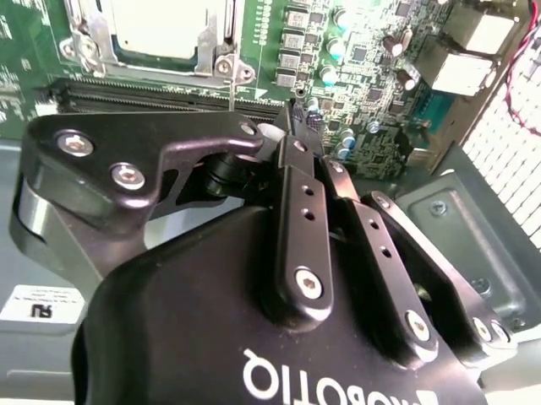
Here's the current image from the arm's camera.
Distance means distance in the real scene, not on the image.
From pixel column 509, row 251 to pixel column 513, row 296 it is 2.2 cm.
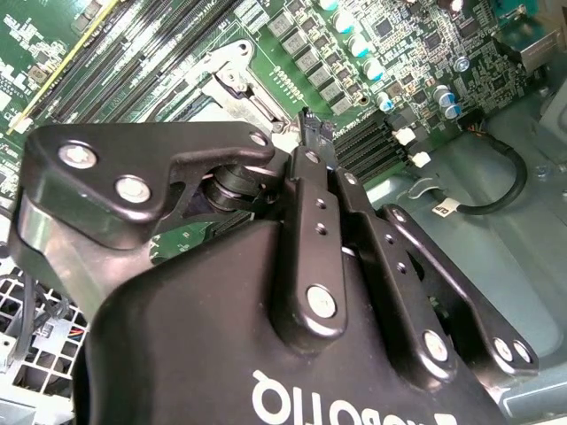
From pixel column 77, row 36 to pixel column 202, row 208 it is 11.5 cm.
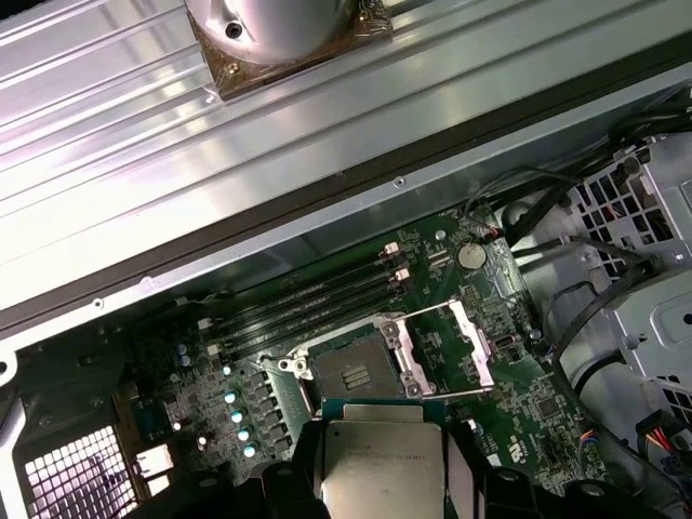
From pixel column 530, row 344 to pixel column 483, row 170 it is 14.0 cm.
